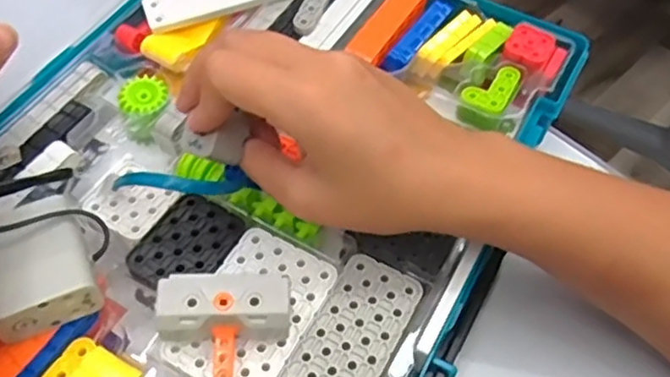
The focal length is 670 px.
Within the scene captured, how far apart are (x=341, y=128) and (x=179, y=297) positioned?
9.6 centimetres

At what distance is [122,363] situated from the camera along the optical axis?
0.948 ft

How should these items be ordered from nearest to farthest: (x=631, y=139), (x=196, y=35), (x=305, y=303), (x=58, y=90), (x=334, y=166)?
1. (x=334, y=166)
2. (x=305, y=303)
3. (x=58, y=90)
4. (x=196, y=35)
5. (x=631, y=139)

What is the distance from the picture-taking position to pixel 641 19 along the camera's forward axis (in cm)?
135.4

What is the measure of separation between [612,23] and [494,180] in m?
1.25

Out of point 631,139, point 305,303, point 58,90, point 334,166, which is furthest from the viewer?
point 631,139

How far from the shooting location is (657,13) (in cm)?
134.4

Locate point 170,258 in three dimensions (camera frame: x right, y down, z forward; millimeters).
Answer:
(-77, 33, 314)

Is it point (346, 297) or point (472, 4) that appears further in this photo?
point (472, 4)

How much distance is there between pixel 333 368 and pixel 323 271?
0.05 m

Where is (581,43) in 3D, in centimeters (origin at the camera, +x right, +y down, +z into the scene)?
(14.9, -8.8, 40.5)

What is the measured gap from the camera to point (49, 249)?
28.5 cm

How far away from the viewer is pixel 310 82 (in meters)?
0.26

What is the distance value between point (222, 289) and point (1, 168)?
0.451 ft

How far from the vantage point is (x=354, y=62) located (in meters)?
0.27

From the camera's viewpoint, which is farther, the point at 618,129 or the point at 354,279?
the point at 618,129

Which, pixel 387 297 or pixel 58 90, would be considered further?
pixel 58 90

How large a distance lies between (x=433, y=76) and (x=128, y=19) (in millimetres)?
187

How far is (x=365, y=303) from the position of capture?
1.006 feet

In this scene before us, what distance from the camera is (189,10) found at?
0.40 metres

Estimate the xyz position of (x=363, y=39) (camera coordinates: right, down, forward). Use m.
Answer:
(0.017, -0.090, 0.402)

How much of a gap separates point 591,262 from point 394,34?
0.621ft

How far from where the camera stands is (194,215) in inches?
12.91
